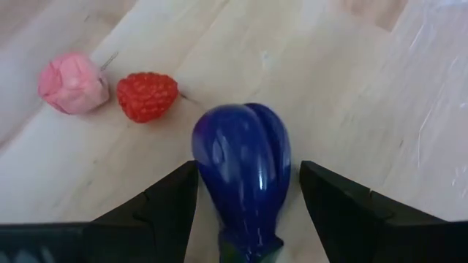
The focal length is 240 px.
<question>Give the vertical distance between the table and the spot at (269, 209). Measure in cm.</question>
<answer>2.3 cm</answer>
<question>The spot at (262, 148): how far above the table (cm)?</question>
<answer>3.0 cm</answer>
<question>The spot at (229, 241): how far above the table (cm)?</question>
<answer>1.8 cm</answer>
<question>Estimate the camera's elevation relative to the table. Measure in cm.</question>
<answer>11.3 cm</answer>
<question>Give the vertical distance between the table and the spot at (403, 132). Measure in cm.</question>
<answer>0.0 cm</answer>
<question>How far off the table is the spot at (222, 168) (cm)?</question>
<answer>2.8 cm</answer>
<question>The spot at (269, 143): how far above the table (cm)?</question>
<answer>2.6 cm</answer>
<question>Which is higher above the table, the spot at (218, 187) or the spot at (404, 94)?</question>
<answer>the spot at (218, 187)</answer>
